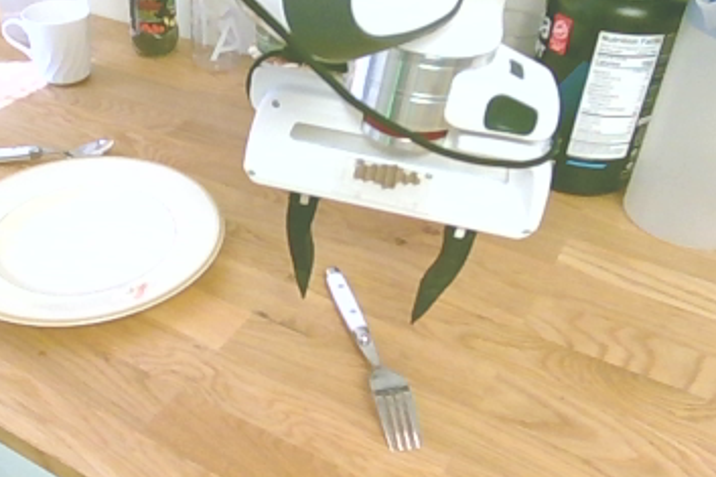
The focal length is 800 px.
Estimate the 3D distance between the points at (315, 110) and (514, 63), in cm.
12.2
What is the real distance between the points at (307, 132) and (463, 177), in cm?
10.3
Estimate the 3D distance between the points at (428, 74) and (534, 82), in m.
0.072
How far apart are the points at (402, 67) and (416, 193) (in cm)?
9.9
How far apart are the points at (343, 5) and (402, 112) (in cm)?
11.7
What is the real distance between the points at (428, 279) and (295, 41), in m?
0.239
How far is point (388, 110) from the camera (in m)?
0.466
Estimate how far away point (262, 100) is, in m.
0.509
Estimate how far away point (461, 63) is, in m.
0.442
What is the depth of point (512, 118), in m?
0.459
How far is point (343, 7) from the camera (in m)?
0.359
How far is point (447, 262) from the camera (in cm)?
55.3
